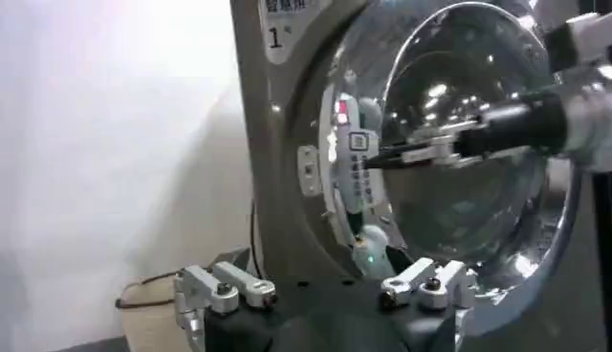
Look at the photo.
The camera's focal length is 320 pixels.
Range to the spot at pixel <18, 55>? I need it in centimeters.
108.5 centimeters
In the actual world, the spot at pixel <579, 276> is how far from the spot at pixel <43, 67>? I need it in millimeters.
1658 millimeters
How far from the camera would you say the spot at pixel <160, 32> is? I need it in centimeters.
119.4 centimeters
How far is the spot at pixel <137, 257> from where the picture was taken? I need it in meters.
1.182 meters
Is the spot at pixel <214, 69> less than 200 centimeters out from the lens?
yes
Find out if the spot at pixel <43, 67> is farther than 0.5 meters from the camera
yes
